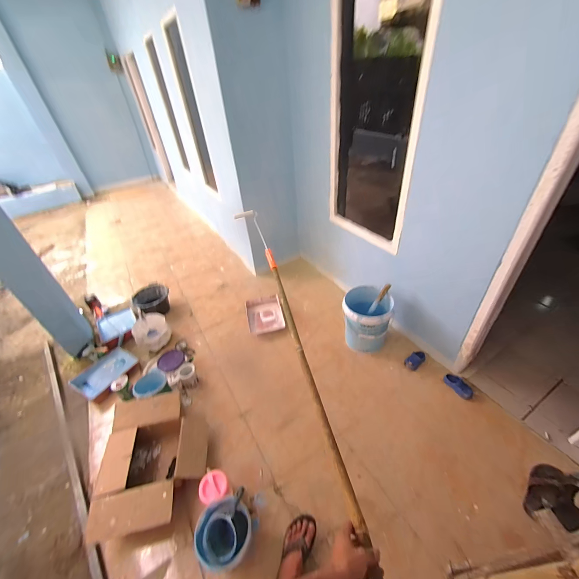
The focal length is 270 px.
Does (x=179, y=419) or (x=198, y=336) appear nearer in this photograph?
(x=179, y=419)

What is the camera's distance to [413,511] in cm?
120.2

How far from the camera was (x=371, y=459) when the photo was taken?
4.519 ft

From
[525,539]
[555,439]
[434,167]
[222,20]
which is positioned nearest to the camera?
[525,539]

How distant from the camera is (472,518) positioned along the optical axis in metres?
1.174

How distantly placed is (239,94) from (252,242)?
3.702ft

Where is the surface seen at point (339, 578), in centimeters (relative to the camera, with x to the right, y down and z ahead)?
(8.3, 48.1, 45.5)

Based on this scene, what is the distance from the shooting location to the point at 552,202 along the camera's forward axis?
103.7 centimetres

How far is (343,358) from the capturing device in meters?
1.868

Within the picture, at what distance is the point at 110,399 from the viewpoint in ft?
5.630

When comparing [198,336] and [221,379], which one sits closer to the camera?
[221,379]

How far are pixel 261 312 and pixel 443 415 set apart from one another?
141.8 centimetres

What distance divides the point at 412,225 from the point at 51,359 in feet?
9.530

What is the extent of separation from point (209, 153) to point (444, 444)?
2.859 meters

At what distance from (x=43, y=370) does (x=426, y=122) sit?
134.73 inches

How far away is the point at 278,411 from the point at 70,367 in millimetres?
1611

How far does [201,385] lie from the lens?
183.3 cm

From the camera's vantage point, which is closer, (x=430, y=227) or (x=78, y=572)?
(x=78, y=572)

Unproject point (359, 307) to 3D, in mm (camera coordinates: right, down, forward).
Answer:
(467, 119, 1833)

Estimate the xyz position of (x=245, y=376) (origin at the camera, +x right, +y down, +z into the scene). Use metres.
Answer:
(-0.297, 0.584, 1.831)

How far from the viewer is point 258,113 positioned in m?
2.119

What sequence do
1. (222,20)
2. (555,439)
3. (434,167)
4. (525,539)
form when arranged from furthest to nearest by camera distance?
(434,167)
(222,20)
(555,439)
(525,539)

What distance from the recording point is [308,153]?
2409 millimetres
